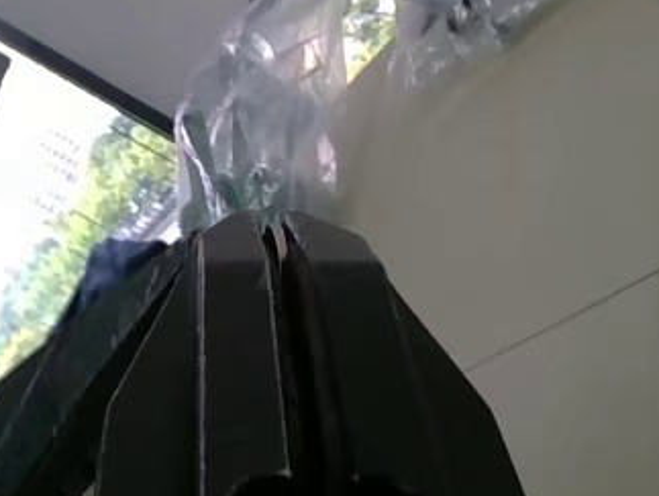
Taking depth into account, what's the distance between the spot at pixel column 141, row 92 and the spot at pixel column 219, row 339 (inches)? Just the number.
34.3
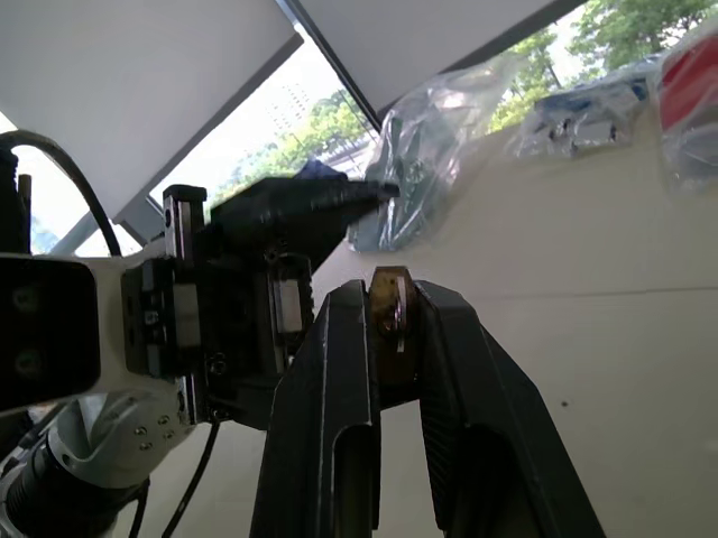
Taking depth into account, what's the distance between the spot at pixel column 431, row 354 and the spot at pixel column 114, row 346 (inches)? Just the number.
4.6
